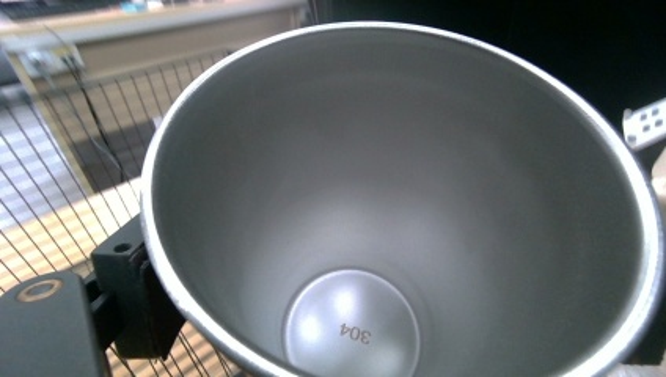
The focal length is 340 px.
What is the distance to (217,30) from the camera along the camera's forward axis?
1520mm

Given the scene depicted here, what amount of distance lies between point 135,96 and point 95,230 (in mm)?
1244

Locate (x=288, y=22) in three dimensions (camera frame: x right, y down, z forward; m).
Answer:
(-0.230, -0.850, 1.738)

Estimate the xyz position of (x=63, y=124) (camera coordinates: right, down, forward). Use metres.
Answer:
(-1.044, -0.248, 1.308)

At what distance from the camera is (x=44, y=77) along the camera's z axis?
1194mm

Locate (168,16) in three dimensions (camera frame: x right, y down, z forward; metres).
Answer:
(-0.661, -0.694, 1.362)

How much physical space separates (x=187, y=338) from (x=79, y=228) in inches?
8.81

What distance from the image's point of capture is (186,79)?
1.51 metres

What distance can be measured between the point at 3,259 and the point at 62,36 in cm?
119.6

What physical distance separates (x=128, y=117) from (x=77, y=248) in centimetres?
127.5

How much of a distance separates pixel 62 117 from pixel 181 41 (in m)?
0.55

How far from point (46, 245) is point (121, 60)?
4.024 ft

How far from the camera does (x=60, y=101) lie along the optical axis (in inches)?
50.54

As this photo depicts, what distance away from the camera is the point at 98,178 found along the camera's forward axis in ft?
5.20

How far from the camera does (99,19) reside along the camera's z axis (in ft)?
4.05

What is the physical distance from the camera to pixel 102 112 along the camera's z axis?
1.36 metres

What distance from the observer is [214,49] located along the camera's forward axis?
1.54 metres

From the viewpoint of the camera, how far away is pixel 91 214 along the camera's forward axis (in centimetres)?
40.5
